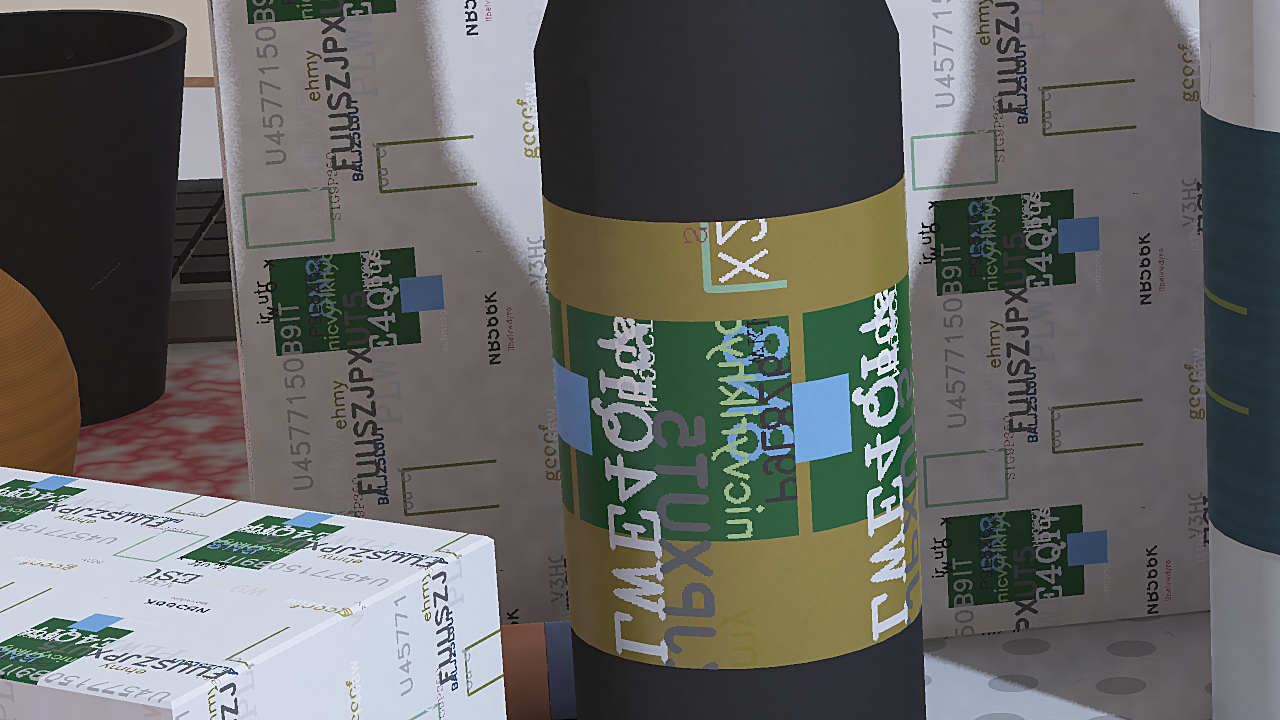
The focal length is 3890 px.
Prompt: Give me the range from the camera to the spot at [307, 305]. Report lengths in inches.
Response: Along the camera's viewing axis, the spot at [307, 305] is 28.5 in out.

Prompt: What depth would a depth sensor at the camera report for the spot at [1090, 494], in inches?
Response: The image puts the spot at [1090, 494] at a depth of 29.8 in.

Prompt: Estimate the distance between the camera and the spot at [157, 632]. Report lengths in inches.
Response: The image puts the spot at [157, 632] at a depth of 23.1 in.

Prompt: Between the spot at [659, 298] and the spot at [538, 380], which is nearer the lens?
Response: From the camera's viewpoint, the closer of the spot at [538, 380] and the spot at [659, 298] is the spot at [659, 298].

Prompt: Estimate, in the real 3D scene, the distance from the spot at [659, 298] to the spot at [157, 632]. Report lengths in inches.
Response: The spot at [157, 632] lies at a distance from the spot at [659, 298] of about 3.8 in.

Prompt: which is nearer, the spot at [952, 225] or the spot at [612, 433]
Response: In the comparison between the spot at [952, 225] and the spot at [612, 433], the closer to the camera is the spot at [612, 433].

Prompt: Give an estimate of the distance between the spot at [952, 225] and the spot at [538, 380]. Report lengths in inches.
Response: The spot at [952, 225] and the spot at [538, 380] sit about 3.3 in from each other.

